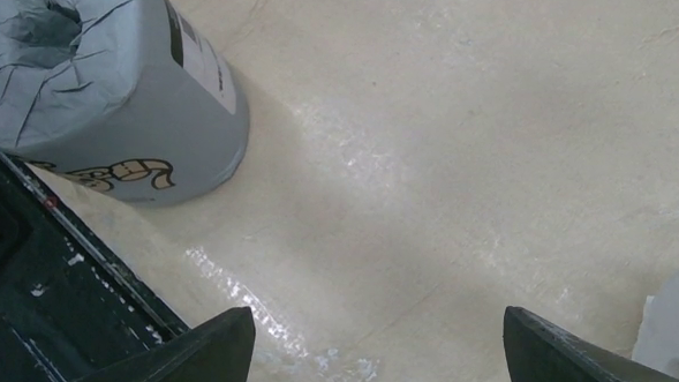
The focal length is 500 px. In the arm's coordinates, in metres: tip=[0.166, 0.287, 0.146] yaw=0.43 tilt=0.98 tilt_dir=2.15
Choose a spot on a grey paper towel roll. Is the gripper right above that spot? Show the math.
Grey paper towel roll: pixel (88, 84)
Going straight down, the gripper lands at: (427, 309)
Error right in the picture ≈ -0.125 m
Error up in the picture ≈ 0.092 m
Picture right, in the arm's axes = (cos(yaw), sin(yaw)) = (cos(0.43), sin(0.43)) = (0.909, 0.417)
Picture up, in the arm's axes = (-sin(yaw), cos(yaw)) = (-0.417, 0.909)
Move = error right × picture right + error up × picture up = -0.125 × (0.909, 0.417) + 0.092 × (-0.417, 0.909) = (-0.152, 0.032) m
New position = tip + move = (0.166, 0.287) + (-0.152, 0.032) = (0.014, 0.319) m
Length of the move = √((-0.152)² + 0.032²) = 0.155 m
Lined up (within 0.02 m)? 0.155 ≥ 0.02, so no
